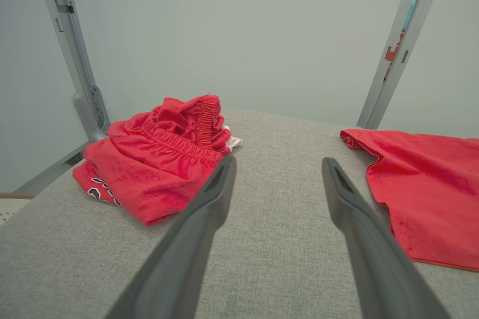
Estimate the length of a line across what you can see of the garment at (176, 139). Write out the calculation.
Physical span: about 15.9 cm
Endpoints: (109, 202), (218, 101)
Apparent span = sqrt((218 - 109)^2 + (202 - 101)^2) = 149 px
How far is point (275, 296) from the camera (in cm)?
16.5
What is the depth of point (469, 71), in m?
0.61
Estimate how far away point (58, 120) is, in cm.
61.5
